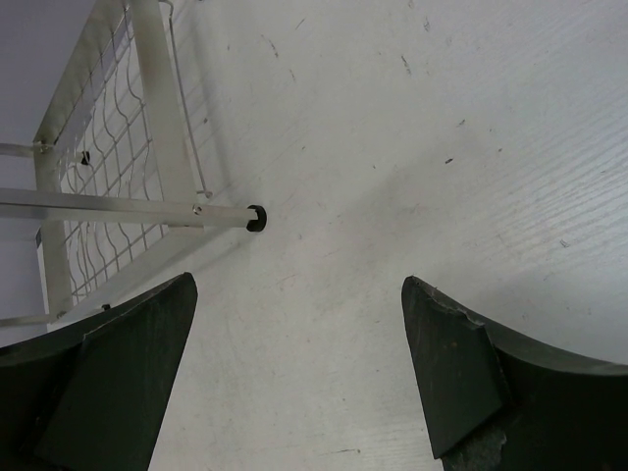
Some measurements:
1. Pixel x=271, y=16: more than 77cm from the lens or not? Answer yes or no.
no
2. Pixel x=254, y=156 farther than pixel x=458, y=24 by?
Along the optical axis, pixel x=254, y=156 is offset behind pixel x=458, y=24 by 12.4cm.
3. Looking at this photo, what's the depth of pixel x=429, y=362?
The camera is separated from pixel x=429, y=362 by 11.6cm.
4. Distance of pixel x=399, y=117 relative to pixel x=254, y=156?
Measured point to point, pixel x=254, y=156 and pixel x=399, y=117 are 14.5cm apart.
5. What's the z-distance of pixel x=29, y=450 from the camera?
Pixel x=29, y=450 lies at roughly 6.7cm from the camera.
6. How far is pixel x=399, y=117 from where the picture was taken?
The range from the camera to pixel x=399, y=117 is 24.0cm.
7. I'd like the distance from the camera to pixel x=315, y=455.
From the lens, pixel x=315, y=455 is about 29.2cm away.
